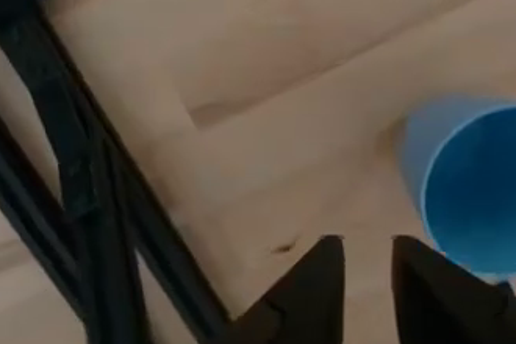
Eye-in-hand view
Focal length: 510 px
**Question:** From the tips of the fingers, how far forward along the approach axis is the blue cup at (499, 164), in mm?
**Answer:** 175 mm

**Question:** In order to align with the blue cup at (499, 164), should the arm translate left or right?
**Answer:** Right

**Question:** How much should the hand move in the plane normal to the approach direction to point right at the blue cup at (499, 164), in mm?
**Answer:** 88 mm right, 37 mm down

